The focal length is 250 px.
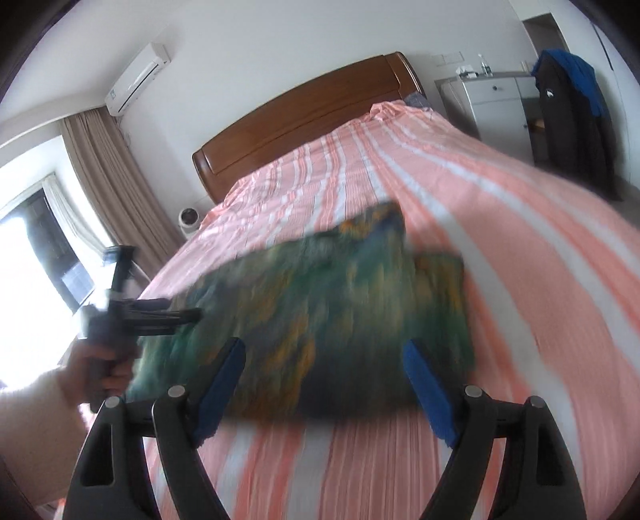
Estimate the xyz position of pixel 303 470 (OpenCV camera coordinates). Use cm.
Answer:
(-1.5, 15.7, 15.2)

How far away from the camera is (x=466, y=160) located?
0.486 m

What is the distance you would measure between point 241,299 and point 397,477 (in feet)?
0.816

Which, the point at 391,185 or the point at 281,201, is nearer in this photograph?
the point at 391,185

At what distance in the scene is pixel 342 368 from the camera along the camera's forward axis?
16.3 centimetres

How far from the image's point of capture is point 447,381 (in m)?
0.076

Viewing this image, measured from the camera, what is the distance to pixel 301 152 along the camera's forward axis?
1.421 metres

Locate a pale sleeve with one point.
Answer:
[28,404]

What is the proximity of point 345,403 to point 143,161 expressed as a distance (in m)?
2.879

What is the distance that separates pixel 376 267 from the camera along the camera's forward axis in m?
0.220

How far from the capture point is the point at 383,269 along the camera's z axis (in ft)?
0.699

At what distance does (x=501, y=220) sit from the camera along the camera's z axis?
27.1cm

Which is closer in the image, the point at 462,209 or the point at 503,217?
the point at 503,217

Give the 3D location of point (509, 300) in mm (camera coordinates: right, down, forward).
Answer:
(185, 26, 191)

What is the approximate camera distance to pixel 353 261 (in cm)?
24.8

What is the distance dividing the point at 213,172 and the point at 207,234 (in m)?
0.968

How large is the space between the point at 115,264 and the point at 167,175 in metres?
2.418

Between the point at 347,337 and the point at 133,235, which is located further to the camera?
the point at 133,235
